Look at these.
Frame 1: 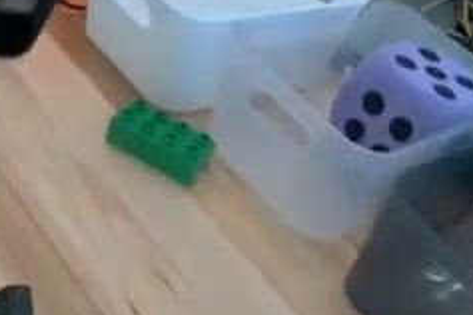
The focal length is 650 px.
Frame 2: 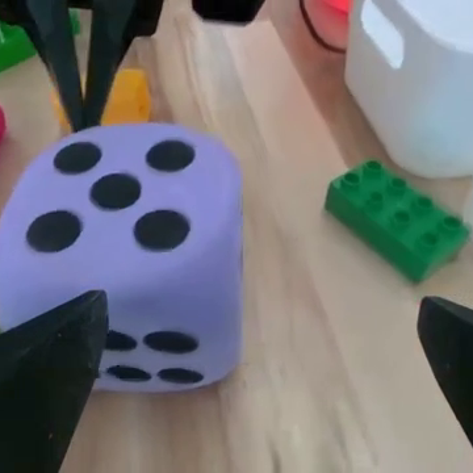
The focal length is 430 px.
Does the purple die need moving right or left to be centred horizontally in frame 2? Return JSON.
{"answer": "right"}

